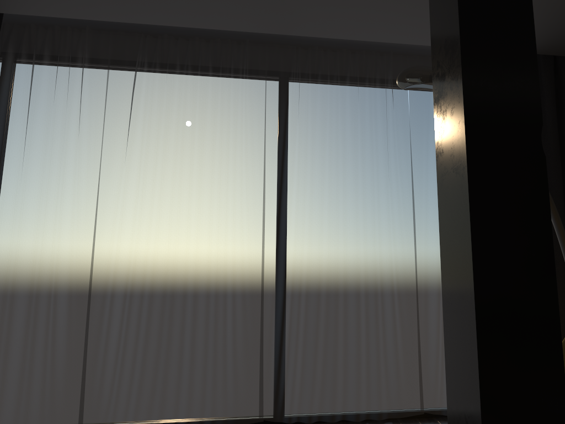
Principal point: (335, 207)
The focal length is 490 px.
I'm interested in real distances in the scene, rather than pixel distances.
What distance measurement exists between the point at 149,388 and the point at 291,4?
2.52m

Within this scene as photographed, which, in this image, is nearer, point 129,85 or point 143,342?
point 143,342

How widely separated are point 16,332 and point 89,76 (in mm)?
1743

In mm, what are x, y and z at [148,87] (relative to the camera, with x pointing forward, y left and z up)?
(3455, 1336, 851)

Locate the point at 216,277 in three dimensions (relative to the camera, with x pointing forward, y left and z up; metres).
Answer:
(3.25, 0.80, -0.47)

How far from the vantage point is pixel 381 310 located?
11.3 ft

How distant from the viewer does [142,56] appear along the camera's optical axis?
11.4 ft

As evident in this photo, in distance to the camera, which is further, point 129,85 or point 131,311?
point 129,85

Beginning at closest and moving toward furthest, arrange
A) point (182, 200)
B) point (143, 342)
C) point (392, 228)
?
point (143, 342) → point (182, 200) → point (392, 228)

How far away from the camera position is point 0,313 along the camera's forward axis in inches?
120

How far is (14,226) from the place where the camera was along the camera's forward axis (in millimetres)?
3153

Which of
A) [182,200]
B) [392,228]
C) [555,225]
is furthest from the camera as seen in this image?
[392,228]

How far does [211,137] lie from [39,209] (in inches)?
47.6

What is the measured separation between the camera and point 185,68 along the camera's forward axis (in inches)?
138

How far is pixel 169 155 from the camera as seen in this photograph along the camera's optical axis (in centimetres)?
334

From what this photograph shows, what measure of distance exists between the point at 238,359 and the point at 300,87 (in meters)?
1.99

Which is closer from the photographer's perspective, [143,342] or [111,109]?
[143,342]

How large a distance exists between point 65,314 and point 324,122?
214 centimetres

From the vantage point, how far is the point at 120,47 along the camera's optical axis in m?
3.44

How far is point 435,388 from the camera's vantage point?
11.0 ft

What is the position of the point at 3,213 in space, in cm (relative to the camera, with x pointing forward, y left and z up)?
(311, 213, -4)

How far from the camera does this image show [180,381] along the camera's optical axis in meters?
3.14

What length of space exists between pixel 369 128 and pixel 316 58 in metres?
0.67
